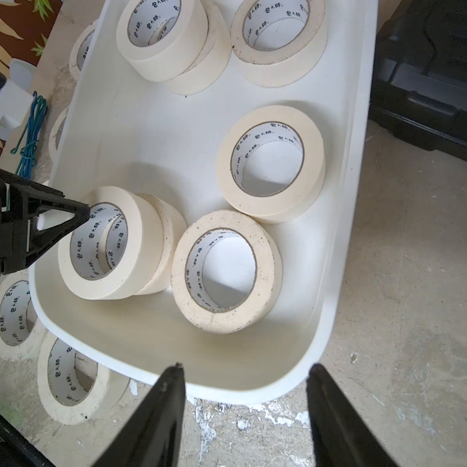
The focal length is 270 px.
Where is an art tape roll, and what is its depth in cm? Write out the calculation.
Pixel: (279, 33)
Edges: (231, 38), (326, 38)
Span in pixels = 326 - 231 = 95 px
True span: about 11.4 cm
Distance = focal length * true span / span in pixels = 270 * 11.4 / 95 = 32.4 cm
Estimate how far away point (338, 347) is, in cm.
26.0
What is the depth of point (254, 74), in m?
0.33
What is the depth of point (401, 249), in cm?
25.9
